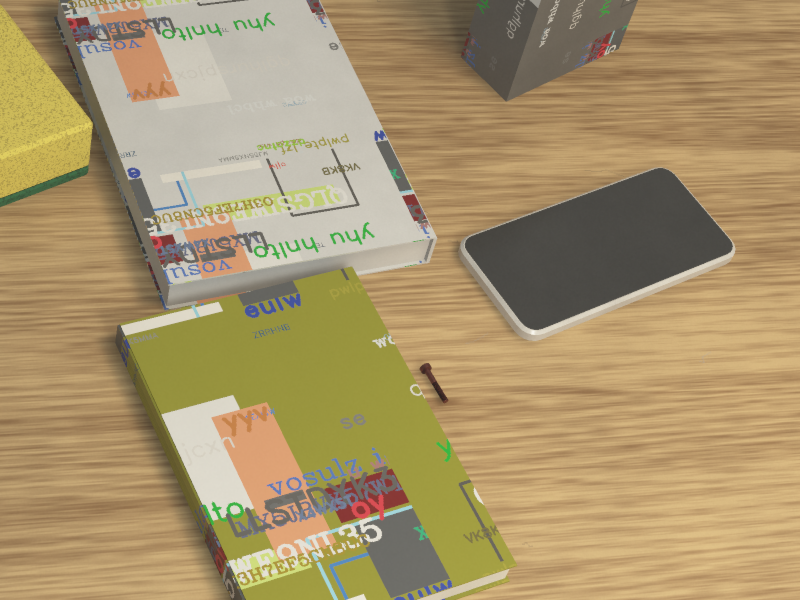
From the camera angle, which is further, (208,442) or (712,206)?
(712,206)

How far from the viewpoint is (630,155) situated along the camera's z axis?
1021mm

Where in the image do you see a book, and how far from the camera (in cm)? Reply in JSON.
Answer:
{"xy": [310, 448], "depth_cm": 83.7}

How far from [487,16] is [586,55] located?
0.075m

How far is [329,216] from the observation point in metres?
0.920

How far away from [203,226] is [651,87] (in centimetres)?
30.4

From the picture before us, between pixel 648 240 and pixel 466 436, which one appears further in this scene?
pixel 648 240

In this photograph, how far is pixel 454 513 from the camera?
0.830m

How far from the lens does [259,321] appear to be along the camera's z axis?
2.877ft

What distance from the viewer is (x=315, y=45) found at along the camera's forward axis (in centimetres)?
99.5

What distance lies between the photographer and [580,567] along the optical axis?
844mm

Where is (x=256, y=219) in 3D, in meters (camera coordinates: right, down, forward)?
(-0.072, -0.040, 0.909)

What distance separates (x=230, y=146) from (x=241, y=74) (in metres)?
0.054

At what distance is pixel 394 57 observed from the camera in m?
1.033

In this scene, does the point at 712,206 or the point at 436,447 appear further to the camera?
the point at 712,206

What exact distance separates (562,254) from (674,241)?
6.6cm

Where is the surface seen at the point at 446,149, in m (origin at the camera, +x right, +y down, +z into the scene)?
(0.025, -0.082, 0.995)

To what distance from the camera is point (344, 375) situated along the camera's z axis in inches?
34.13
